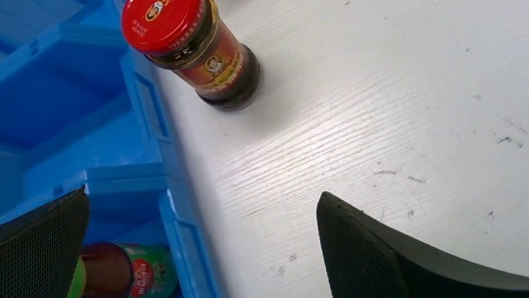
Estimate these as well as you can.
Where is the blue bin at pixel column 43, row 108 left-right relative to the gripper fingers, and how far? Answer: The left-right offset of the blue bin with respect to the end effector is 19.0 cm to the left.
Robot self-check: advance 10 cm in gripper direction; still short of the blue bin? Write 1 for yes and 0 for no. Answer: 1
